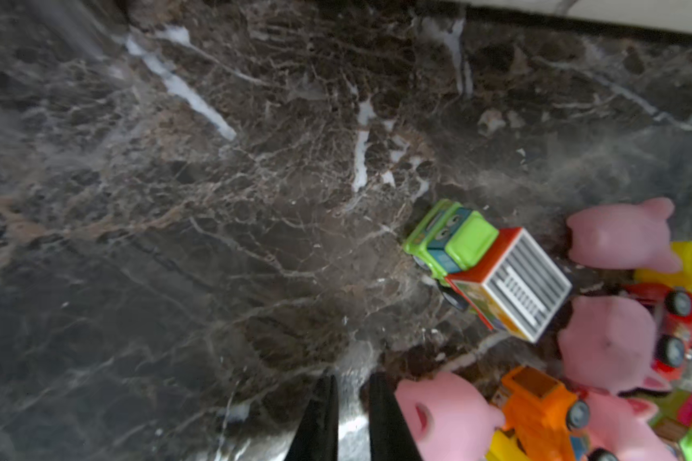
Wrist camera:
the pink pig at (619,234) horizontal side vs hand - right
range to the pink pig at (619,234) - 125 mm
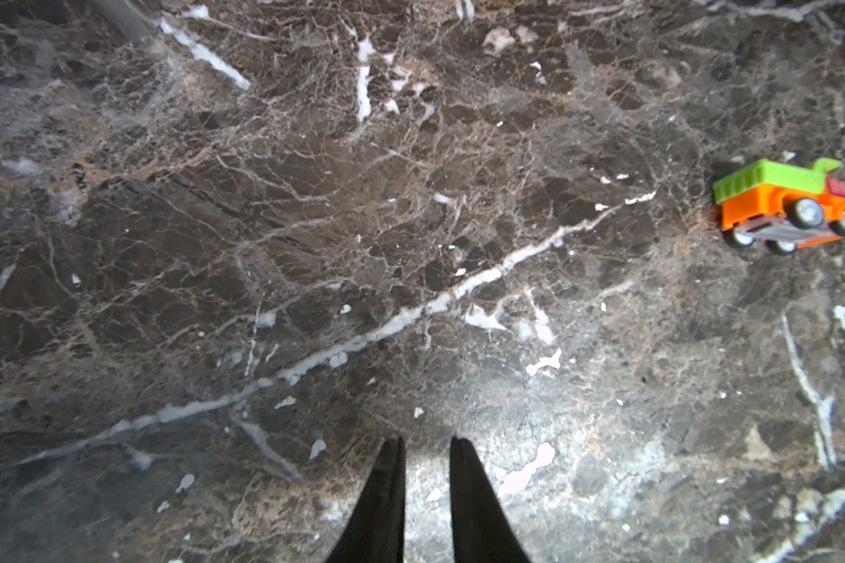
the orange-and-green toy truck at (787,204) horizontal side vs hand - right
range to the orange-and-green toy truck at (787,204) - 137 mm
